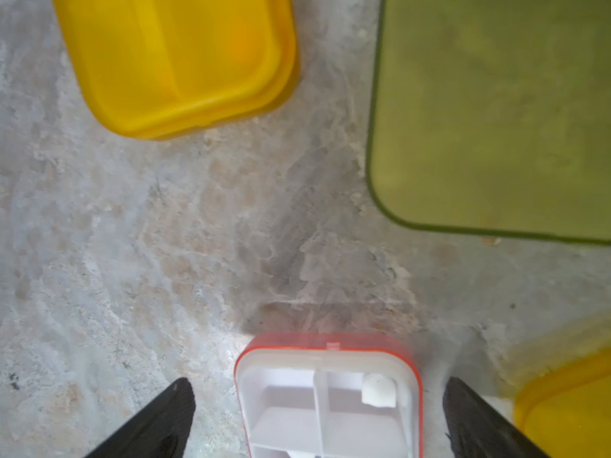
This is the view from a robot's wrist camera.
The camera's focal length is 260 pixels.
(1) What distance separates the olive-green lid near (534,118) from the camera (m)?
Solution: The depth is 0.07 meters.
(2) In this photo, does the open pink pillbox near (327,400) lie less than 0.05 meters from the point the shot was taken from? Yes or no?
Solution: No.
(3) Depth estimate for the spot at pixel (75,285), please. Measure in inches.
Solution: 5 inches, roughly.
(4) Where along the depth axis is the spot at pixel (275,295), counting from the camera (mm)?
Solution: About 108 millimeters from the camera.
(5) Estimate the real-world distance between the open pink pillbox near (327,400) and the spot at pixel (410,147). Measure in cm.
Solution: Somewhere around 10 centimeters.
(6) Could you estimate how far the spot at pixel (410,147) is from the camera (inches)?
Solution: 3 inches or so.
